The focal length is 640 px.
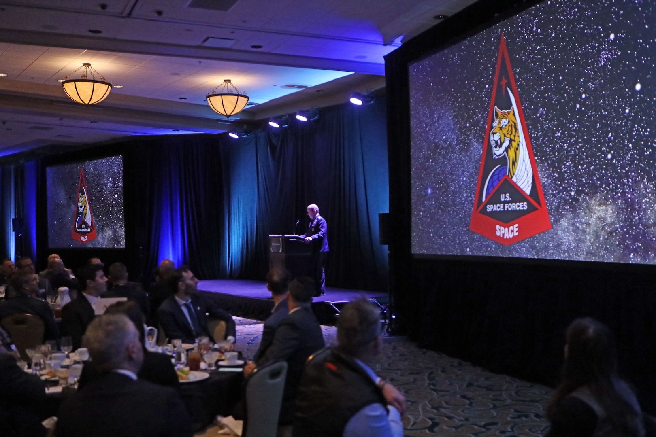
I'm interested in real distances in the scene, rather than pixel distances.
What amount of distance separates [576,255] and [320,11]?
3.77 m

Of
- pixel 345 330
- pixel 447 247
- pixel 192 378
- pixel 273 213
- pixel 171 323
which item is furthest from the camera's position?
pixel 273 213

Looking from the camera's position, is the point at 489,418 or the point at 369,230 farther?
the point at 369,230

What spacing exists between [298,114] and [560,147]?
7.18 m

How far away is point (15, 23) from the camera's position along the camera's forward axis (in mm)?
7215

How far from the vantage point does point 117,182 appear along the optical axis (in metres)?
15.8

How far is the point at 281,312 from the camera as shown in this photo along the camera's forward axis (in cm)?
397

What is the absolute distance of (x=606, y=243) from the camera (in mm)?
4852

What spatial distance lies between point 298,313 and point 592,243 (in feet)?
8.75

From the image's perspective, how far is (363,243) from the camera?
10.9m

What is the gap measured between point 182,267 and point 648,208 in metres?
3.29

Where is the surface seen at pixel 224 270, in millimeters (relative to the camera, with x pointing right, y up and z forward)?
(-2398, -1197, 14883)

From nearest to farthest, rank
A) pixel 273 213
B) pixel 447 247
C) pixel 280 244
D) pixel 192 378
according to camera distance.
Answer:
pixel 192 378 < pixel 447 247 < pixel 280 244 < pixel 273 213

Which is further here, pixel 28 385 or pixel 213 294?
pixel 213 294

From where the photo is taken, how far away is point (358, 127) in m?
11.1

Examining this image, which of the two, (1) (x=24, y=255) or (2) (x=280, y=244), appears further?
(1) (x=24, y=255)

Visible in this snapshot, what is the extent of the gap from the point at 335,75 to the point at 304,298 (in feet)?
24.9

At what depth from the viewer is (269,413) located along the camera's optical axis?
3.01 meters

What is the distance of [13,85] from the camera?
36.1ft

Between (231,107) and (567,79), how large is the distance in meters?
6.24

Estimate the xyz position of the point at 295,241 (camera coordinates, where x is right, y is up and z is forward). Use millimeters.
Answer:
(-498, -354, 9930)

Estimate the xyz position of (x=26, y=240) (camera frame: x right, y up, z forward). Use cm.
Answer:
(-902, -65, 1919)

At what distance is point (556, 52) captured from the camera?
5.32 meters
